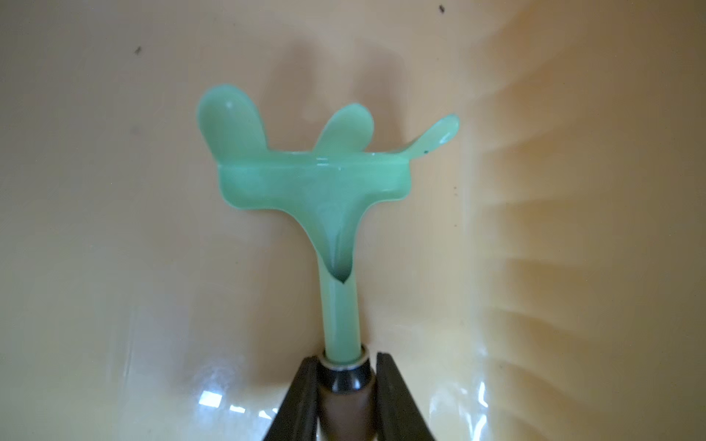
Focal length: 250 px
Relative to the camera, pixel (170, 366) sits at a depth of 9.1 cm.
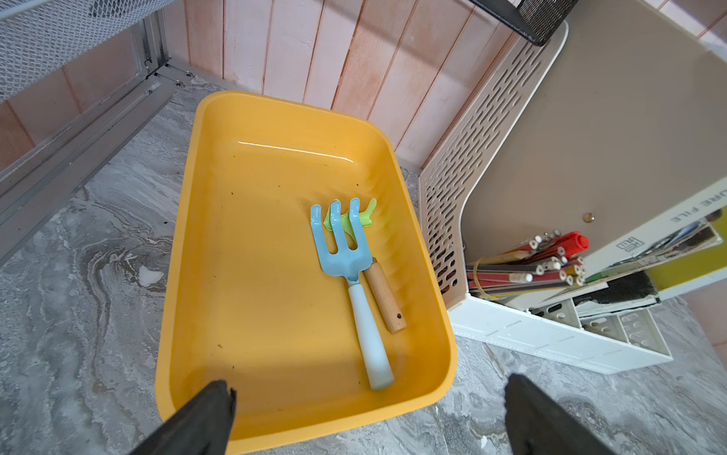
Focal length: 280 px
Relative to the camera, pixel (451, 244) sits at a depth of 35.1 cm.
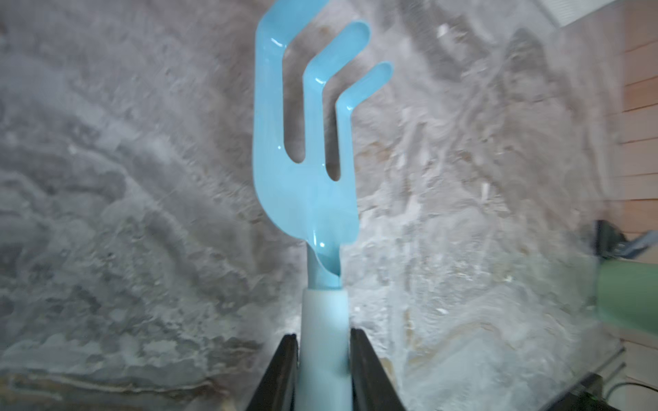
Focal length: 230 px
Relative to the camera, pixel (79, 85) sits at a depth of 7.8 cm.
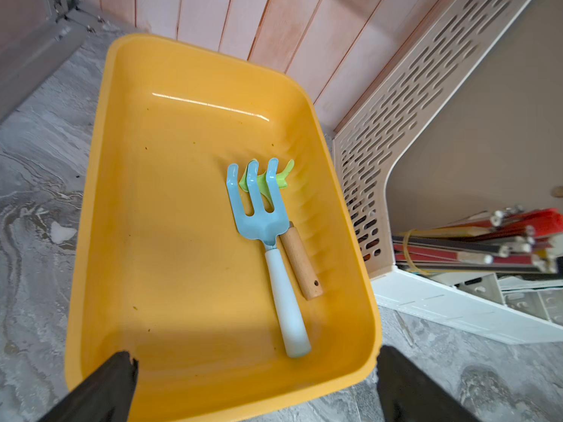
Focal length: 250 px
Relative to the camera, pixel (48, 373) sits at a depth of 16.9 cm.
